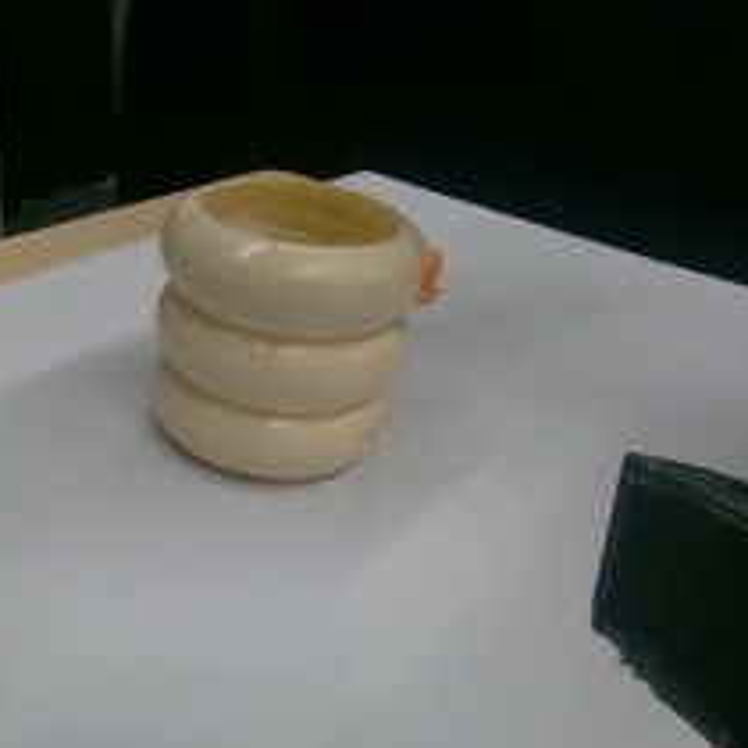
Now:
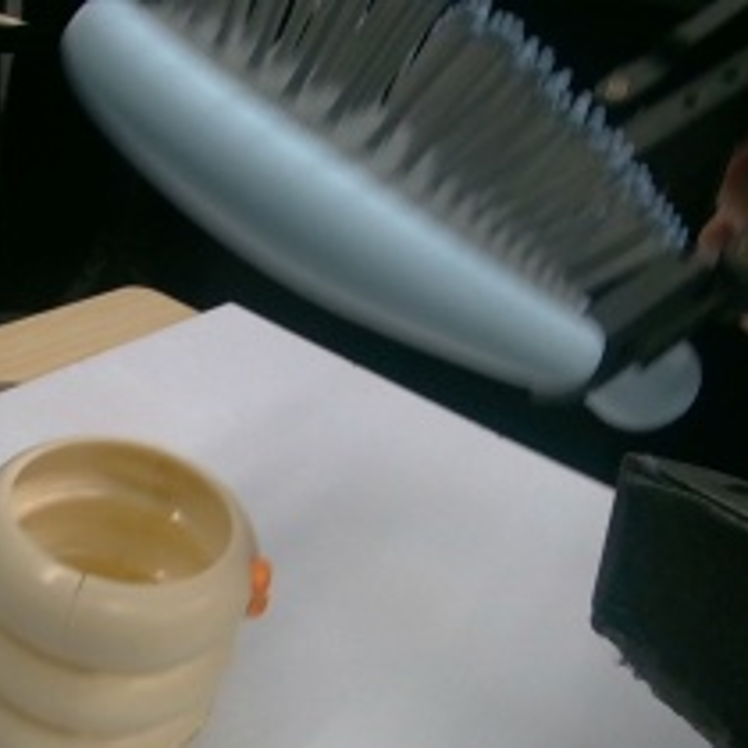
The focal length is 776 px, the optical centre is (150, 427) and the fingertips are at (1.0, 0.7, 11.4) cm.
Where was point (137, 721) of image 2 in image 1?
[323, 402]
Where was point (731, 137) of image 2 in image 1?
out of view
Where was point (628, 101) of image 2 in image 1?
out of view
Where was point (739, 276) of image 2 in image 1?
out of view
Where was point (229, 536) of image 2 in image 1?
[399, 227]
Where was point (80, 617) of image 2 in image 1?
[273, 279]
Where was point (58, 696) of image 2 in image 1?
[254, 371]
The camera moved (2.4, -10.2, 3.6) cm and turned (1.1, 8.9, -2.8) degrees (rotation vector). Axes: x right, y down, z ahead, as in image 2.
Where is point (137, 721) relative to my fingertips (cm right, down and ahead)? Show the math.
Match in image 1: (323, 402)
Lens distortion: small
Without the rotation = (323, 402) rotated by (-1.1, -8.9, 2.8) degrees = (200, 423)
Disparity in y = 423 - 721 = -298 px
Pixels from centre = 423 - 427 = -4 px
Depth = (focal length × move down - pixels from centre × move ahead) / disparity = (776 × (-10.2) - (-4) × 3.6) / (-298) = (-7915.2 - (-14.4)) / (-298) = -7900.8 / (-298) = 26.5 cm
Right of the camera = (x - centre x) × depth / focal length = (137 - 150) × 26.5 / 776 = -0.4 cm
Down from the camera = (y - centre y) × depth / focal length = (721 - 427) × 26.5 / 776 = 10.0 cm
Offset = (right, down, depth) - fingertips = (-0.4, 10.0, 26.5) - (1.0, 0.7, 11.4) = (-1.4, 9.3, 15.1) cm
Between the fingers? no
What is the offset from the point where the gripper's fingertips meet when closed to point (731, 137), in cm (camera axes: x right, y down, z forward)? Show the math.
Match in image 1: out of view, so can't triangulate
Depth by eye ≈ 19.1 cm
Right of the camera ≈ 14.5 cm
Down from the camera ≈ -7.2 cm
Offset = (right, down, depth) - fingertips = (14.5, -7.2, 19.1) - (1.0, 0.7, 11.4) = (13.5, -7.9, 7.7) cm
Between the fingers? no
